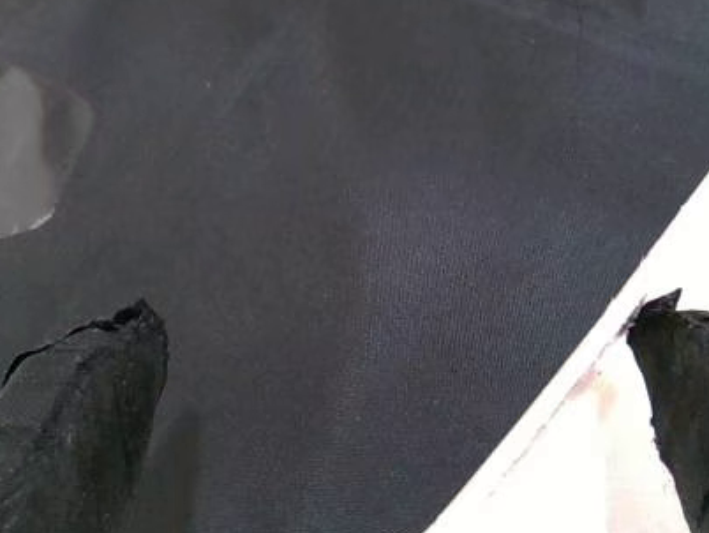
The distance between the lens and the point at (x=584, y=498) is 131 millimetres.
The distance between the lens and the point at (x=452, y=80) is 174 millimetres.
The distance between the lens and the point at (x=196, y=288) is 167 millimetres.
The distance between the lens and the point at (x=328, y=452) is 141 millimetres.
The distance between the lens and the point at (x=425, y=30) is 177 millimetres.
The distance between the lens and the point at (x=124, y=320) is 101 millimetres.
